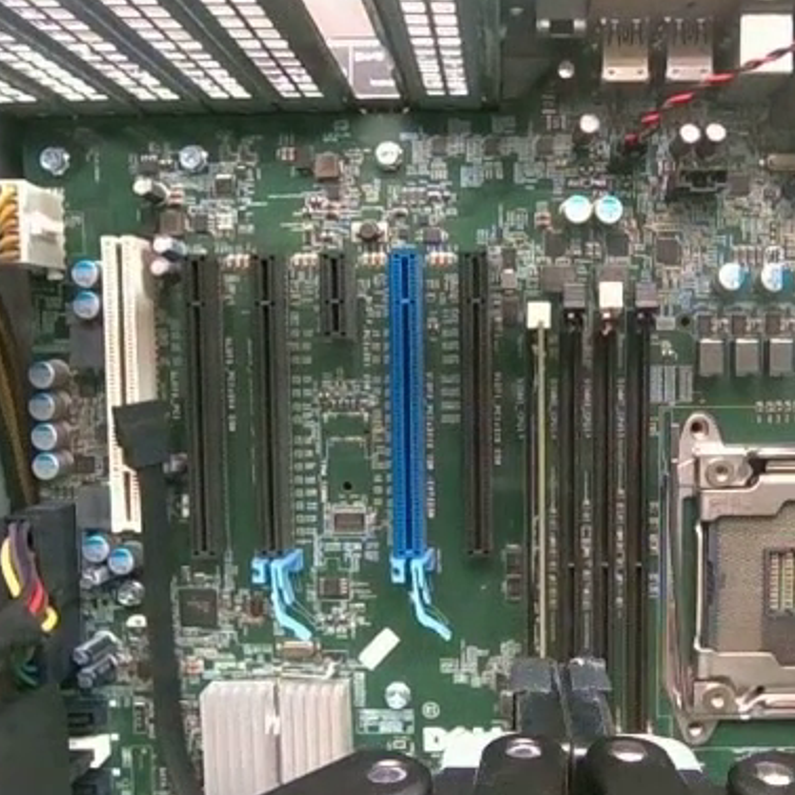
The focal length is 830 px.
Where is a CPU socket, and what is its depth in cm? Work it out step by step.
Pixel: (789, 539)
Opposite edges: (789, 444), (789, 718)
Span in pixels = 718 - 444 = 274 px
Real span: about 8.5 cm
Distance from the camera = focal length * real span / span in pixels = 830 * 8.5 / 274 = 25.7 cm
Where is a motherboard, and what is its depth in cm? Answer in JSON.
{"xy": [528, 381], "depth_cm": 25.0}
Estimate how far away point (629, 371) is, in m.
0.25
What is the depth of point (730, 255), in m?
0.25
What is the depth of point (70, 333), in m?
0.25
